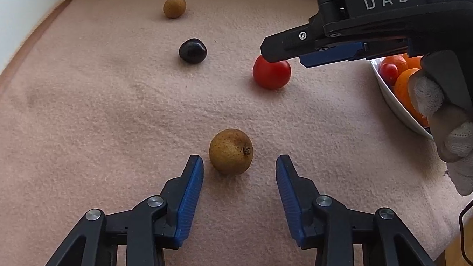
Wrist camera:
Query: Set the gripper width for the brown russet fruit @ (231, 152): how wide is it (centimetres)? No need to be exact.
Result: 3 cm.
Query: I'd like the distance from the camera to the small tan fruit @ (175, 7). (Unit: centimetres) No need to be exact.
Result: 22 cm.
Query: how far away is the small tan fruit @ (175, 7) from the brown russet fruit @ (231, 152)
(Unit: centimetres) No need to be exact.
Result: 18 cm.
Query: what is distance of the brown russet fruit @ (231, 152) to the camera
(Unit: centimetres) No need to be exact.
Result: 12 cm.
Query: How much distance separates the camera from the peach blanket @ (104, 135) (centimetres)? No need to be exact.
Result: 13 cm.
